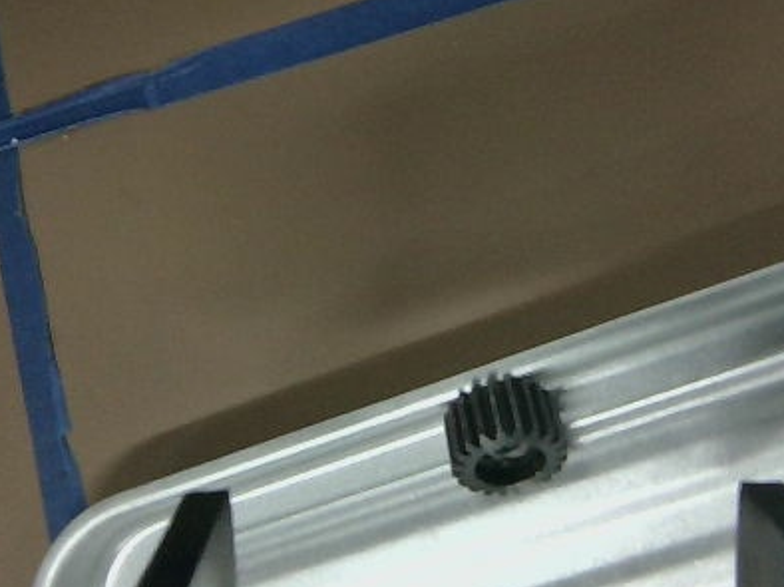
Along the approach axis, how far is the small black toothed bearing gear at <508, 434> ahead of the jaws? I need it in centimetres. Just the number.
0.6
